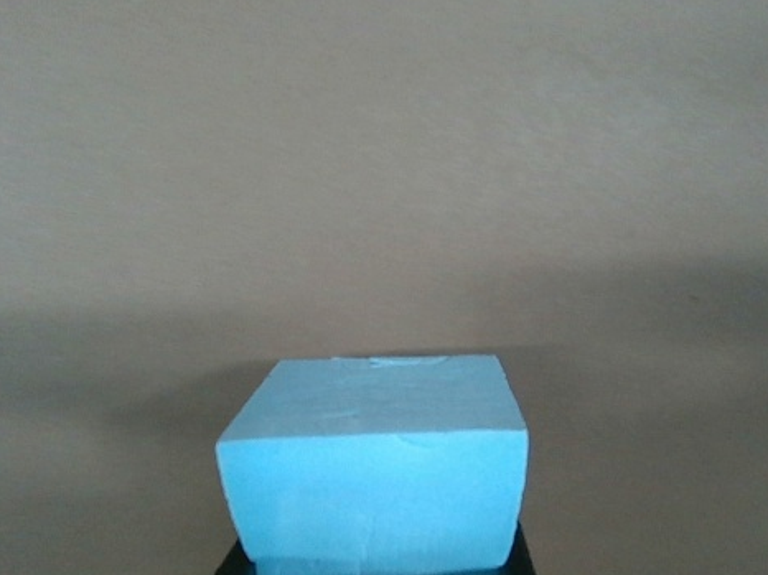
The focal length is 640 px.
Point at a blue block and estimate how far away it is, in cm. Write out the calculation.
Position in the image: (366, 467)
Edge pixels: (221, 477), (524, 460)
Size in the image = sqrt((524 - 221)^2 + (477 - 460)^2) = 303 px
True size ≈ 6.0 cm
Distance = focal length * true size / size in the image = 640 * 6.0 / 303 = 12.7 cm
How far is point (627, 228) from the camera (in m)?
0.221
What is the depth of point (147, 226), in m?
0.198
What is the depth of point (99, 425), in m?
0.205
